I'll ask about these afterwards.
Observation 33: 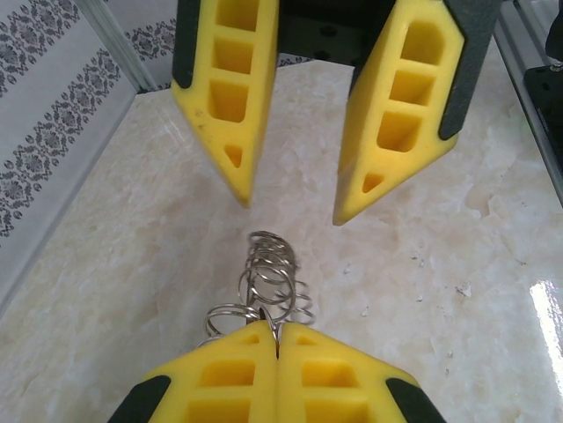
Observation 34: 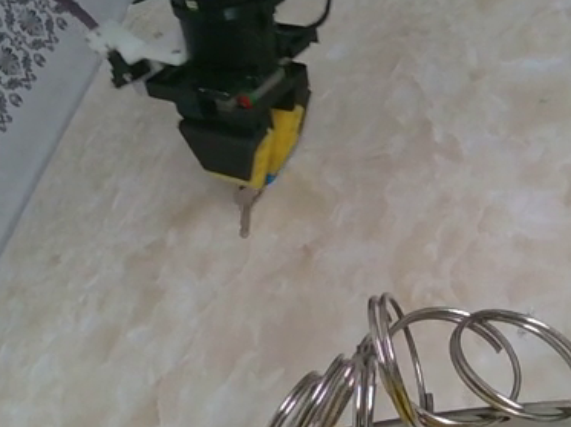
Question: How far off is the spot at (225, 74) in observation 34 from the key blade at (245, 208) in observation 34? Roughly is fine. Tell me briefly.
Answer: Around 12 cm, point to point.

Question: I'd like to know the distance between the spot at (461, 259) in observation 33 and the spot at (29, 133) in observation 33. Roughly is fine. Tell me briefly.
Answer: Best guess: 68 cm.

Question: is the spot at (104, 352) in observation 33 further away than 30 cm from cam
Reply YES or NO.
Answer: YES

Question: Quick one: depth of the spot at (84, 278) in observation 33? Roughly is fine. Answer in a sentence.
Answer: I'd say 49 cm.

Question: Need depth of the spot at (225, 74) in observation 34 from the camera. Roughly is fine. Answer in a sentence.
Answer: The spot at (225, 74) in observation 34 sits about 36 cm away.

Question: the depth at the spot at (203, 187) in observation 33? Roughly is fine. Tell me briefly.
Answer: 53 cm, roughly.

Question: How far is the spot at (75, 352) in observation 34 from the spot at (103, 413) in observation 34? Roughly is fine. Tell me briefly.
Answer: Approximately 7 cm.

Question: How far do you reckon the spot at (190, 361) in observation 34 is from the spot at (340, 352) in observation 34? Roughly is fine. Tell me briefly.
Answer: 11 cm or so.

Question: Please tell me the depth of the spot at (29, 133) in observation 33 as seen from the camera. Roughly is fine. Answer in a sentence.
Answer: That's 59 cm.

